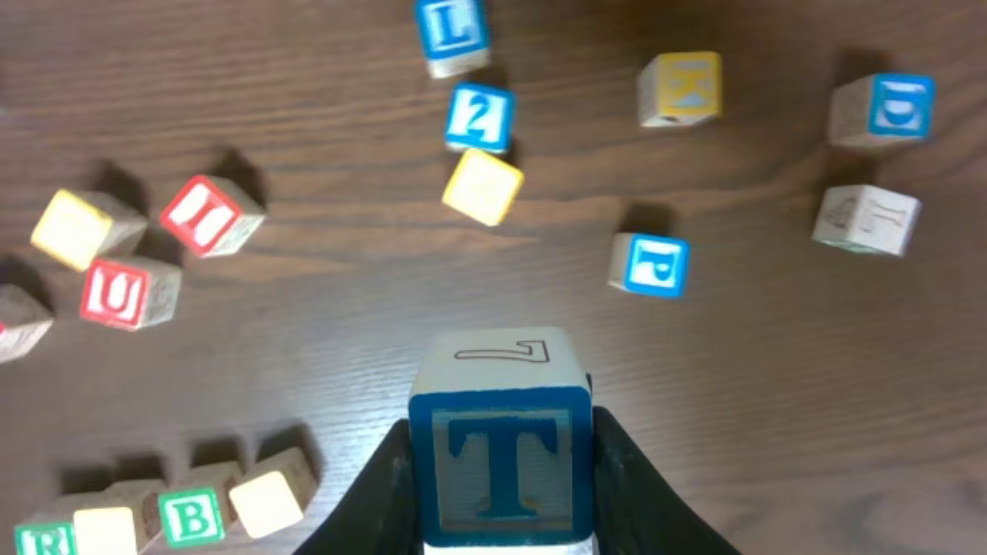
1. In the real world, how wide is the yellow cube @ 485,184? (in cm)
3.1 centimeters
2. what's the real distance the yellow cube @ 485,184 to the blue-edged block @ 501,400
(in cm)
18.2 centimeters
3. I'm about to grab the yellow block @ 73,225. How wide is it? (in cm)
3.1 centimeters
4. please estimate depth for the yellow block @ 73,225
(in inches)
9.7 inches
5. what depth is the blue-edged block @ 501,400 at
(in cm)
8.0 centimeters
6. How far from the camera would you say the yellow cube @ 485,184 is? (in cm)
25.0 centimeters
